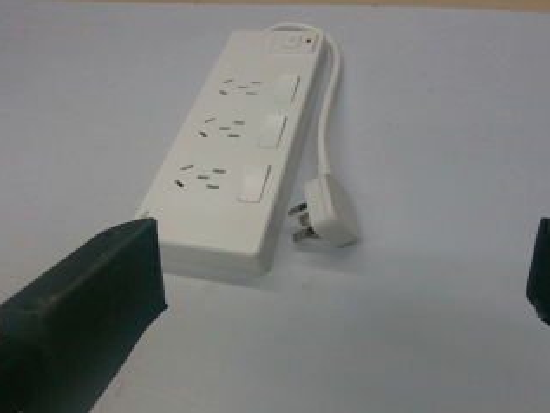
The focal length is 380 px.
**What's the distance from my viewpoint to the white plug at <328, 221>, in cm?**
I'd estimate 20.3 centimeters.

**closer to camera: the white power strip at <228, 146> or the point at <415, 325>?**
The point at <415, 325>, I think.

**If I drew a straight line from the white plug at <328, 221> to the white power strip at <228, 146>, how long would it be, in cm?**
About 9.6 centimeters.

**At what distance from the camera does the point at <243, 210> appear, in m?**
It's 0.226 meters away.

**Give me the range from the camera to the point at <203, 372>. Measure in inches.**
8.0 inches from the camera.

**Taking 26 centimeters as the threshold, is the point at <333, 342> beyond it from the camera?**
no

